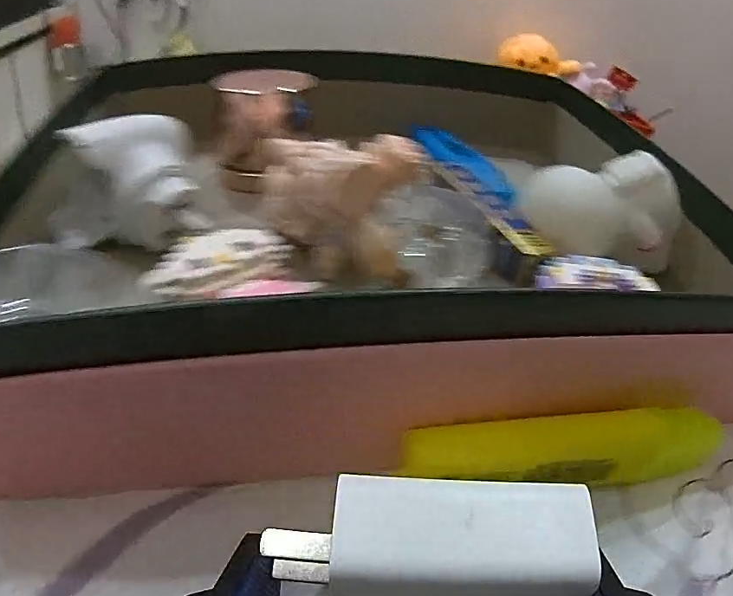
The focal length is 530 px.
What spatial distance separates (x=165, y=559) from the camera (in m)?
0.113

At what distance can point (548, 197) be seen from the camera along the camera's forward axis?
0.672 ft

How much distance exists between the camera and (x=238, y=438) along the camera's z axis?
0.391 feet

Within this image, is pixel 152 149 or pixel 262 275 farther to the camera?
pixel 152 149

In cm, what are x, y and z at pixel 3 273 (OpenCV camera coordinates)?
(-9.1, -1.1, 11.2)

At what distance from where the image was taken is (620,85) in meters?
1.176

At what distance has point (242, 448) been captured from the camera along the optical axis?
0.122 metres

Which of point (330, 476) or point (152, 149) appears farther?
point (152, 149)

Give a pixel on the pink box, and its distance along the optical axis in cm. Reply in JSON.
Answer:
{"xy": [339, 404], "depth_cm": 11.8}

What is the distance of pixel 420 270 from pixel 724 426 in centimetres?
12.8

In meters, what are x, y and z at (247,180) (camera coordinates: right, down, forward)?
(-0.056, -0.057, 0.247)

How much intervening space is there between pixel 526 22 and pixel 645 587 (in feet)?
4.296

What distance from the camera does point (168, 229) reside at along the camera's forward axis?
7.62 inches

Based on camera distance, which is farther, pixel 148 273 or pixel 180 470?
pixel 148 273

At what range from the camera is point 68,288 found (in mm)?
114

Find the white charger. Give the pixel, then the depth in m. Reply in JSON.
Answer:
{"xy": [464, 566], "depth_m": 0.082}

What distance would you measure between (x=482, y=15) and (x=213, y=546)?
130.0 centimetres

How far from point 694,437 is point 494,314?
8.4 cm

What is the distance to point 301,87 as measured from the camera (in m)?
0.235
